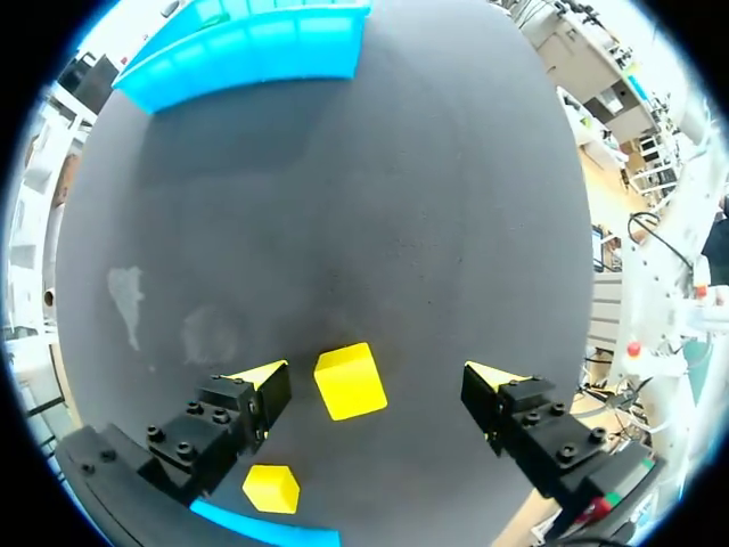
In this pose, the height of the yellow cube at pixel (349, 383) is 3.1 centimetres.
